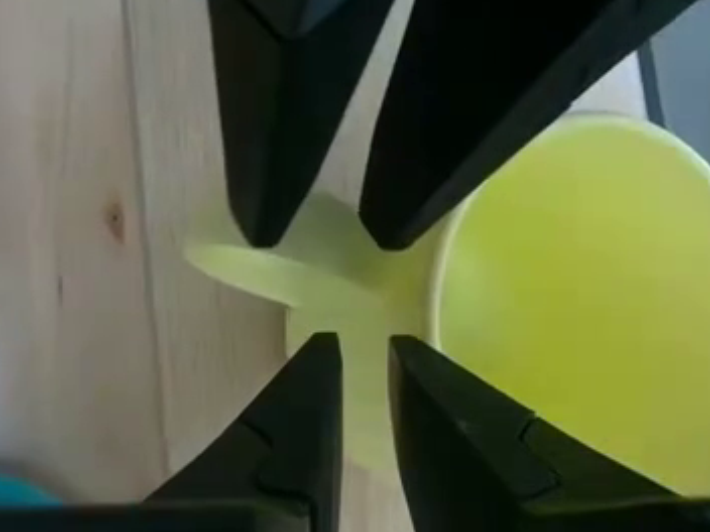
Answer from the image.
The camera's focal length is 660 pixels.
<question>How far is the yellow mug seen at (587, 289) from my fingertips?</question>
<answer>about 7 centimeters</answer>
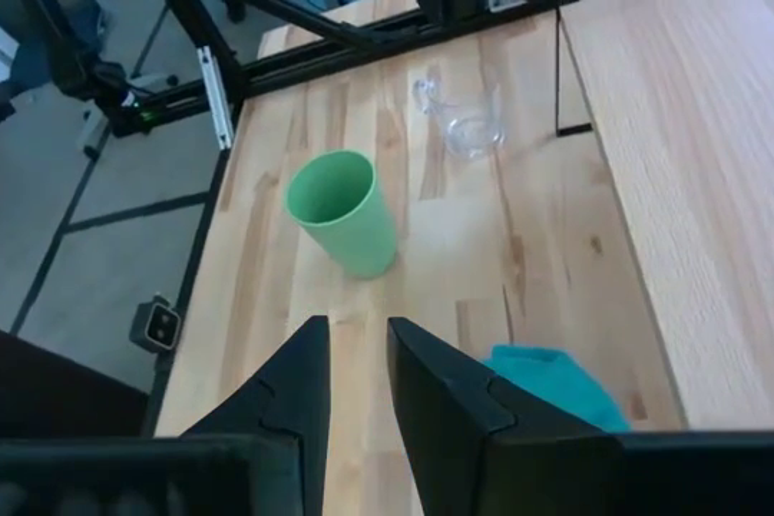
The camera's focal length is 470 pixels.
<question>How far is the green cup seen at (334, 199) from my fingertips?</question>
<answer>about 37 centimeters</answer>
